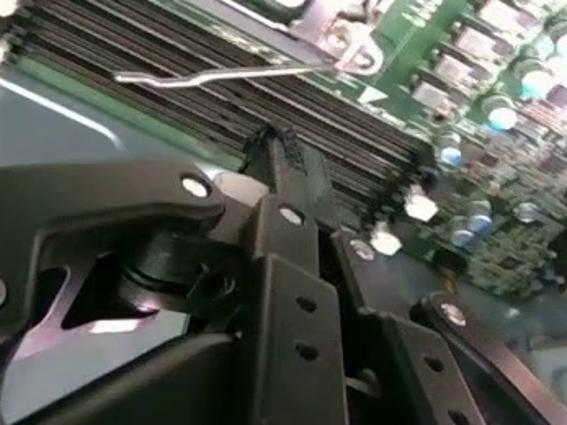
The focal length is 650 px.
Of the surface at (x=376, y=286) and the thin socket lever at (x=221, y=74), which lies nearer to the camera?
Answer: The surface at (x=376, y=286).
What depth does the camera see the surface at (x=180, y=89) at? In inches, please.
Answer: Roughly 8.6 inches.
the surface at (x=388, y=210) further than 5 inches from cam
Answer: Yes.
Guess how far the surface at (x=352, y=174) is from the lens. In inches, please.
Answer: Roughly 9.2 inches.
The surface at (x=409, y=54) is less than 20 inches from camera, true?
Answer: Yes.
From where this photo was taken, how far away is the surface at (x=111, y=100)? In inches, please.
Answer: Roughly 8.8 inches.
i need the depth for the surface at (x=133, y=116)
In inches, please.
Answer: Roughly 9.0 inches.
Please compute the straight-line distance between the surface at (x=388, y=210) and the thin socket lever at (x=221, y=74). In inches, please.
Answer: Roughly 3.0 inches.
